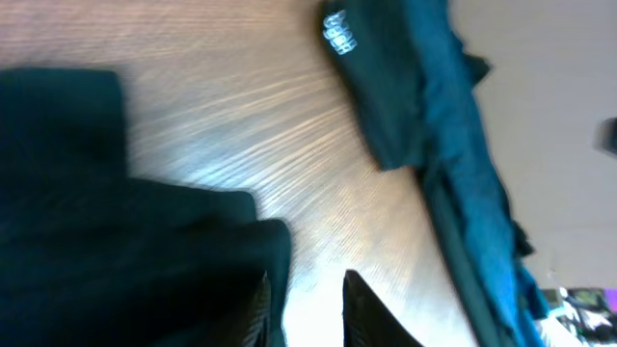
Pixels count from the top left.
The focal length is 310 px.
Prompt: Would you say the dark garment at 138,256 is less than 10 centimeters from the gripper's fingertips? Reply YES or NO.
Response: YES

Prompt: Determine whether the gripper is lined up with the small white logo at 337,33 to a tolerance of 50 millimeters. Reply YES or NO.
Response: NO

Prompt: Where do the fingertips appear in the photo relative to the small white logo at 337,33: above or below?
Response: below

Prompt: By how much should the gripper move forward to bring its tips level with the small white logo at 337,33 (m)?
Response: 0.162 meters

